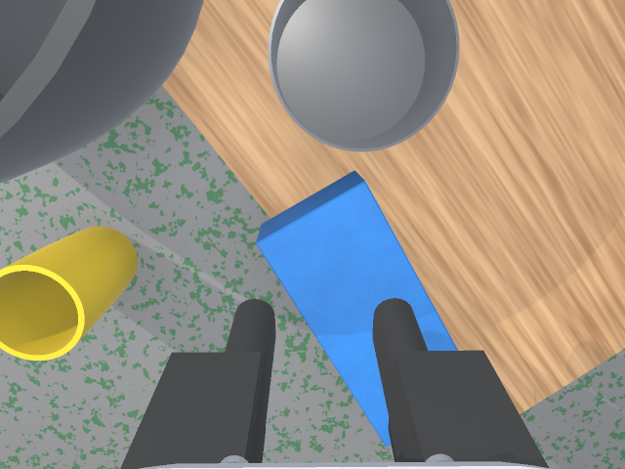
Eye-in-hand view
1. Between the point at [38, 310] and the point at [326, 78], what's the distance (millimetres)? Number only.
173
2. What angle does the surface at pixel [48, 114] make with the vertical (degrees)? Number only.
1
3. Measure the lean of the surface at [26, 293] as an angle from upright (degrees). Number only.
1
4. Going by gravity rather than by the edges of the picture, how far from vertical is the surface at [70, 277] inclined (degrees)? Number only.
0
